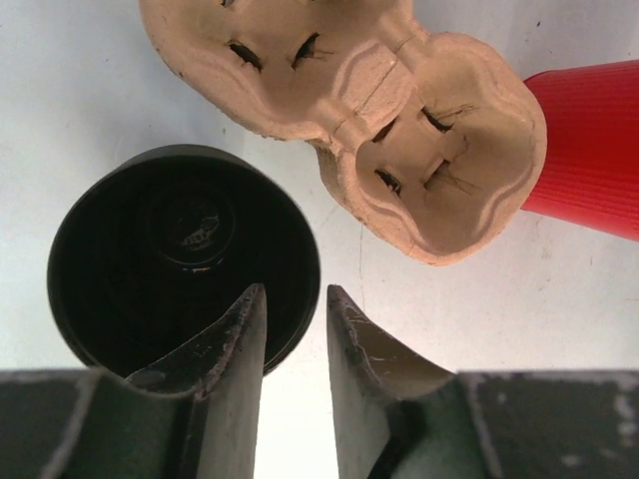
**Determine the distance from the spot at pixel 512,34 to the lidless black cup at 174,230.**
26.6 centimeters

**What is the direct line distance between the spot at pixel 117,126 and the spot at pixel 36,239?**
8.4 centimeters

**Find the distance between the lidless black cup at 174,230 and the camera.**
21.9 centimeters

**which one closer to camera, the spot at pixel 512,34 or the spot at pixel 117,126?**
the spot at pixel 117,126

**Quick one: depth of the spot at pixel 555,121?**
27.4 centimeters

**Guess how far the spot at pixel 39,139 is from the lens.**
23.4 centimeters

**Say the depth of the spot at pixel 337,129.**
20.9 centimeters

